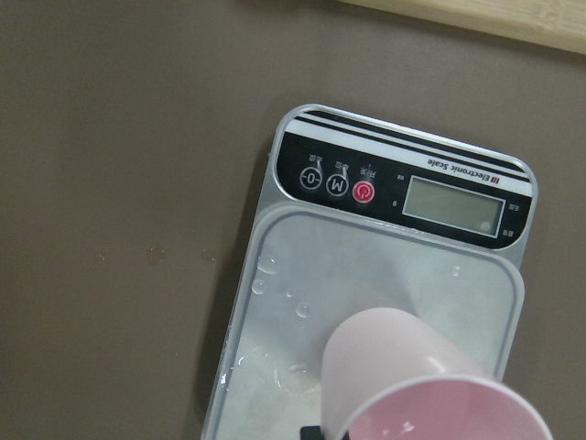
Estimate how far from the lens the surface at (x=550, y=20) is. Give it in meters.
0.23 m.

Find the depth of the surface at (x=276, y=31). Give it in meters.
0.24 m.

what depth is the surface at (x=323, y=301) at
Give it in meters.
0.21 m.

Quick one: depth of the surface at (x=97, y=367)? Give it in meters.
0.24 m.

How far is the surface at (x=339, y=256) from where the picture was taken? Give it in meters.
0.21 m.

